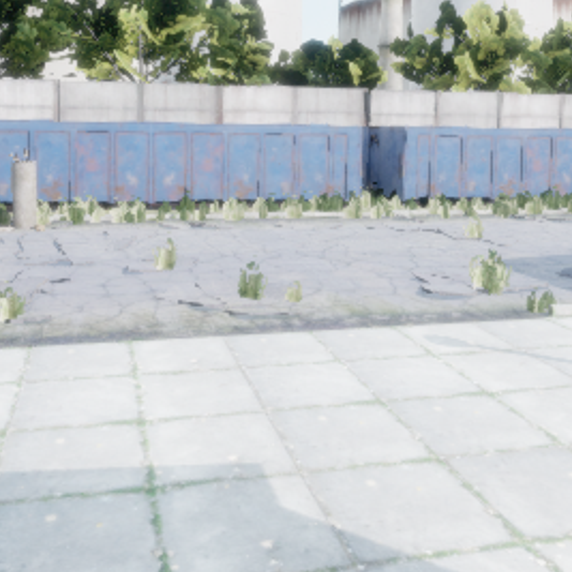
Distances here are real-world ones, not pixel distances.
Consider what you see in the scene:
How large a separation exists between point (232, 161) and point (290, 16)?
41.5 meters

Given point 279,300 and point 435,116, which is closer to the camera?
point 279,300

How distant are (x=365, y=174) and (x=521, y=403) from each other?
657 inches

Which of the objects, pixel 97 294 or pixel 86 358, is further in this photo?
pixel 97 294

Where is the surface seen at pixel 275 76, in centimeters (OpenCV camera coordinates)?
(-51, -1005, 3134)

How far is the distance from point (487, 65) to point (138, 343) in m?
25.2

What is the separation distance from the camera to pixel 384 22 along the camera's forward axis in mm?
57399

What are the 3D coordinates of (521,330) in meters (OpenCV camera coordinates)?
(2.69, 0.44, 8.23)

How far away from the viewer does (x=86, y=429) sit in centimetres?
543

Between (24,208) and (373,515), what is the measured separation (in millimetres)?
11965

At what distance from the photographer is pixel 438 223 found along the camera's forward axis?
54.5 feet

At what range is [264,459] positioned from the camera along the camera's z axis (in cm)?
508

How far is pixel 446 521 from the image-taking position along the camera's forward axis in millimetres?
4432

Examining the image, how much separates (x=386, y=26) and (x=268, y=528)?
5896 cm

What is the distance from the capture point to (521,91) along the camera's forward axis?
29670 mm

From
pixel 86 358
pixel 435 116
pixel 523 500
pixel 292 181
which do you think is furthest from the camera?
pixel 435 116

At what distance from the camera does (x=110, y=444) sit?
5.21 m

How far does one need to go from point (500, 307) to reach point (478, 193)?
38.9 feet

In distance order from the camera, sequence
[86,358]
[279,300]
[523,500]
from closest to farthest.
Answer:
1. [523,500]
2. [86,358]
3. [279,300]

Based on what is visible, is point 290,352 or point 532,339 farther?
point 532,339

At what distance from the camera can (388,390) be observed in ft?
20.9

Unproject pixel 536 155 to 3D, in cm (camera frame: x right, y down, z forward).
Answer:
(750, -402, 2053)

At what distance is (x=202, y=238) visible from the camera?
45.3 ft
